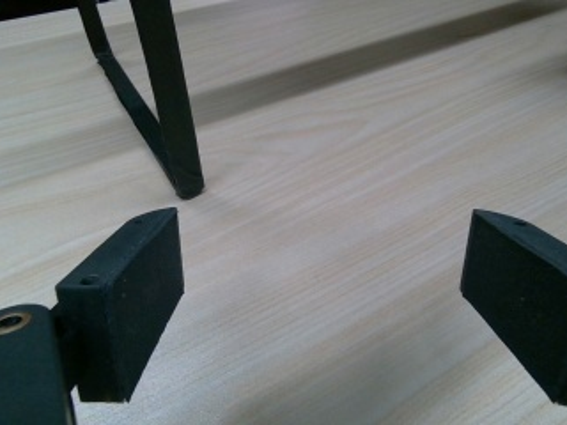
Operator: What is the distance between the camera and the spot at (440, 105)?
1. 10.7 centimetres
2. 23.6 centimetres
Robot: 2. 23.6 centimetres
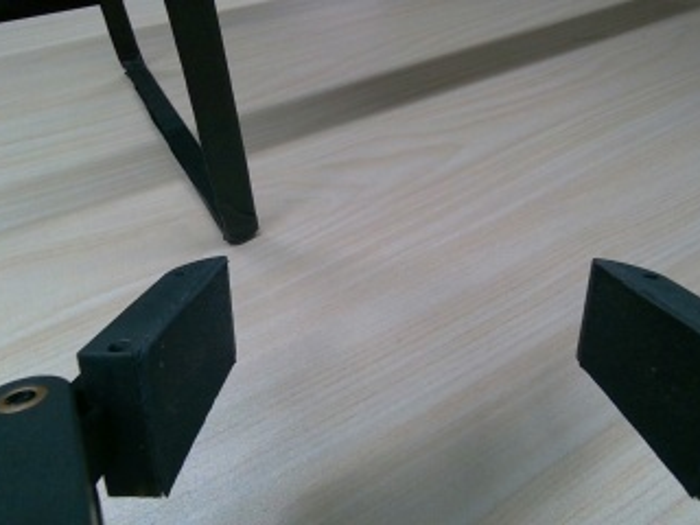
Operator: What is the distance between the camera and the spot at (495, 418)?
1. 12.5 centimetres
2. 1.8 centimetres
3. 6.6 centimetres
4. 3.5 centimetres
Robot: 1. 12.5 centimetres
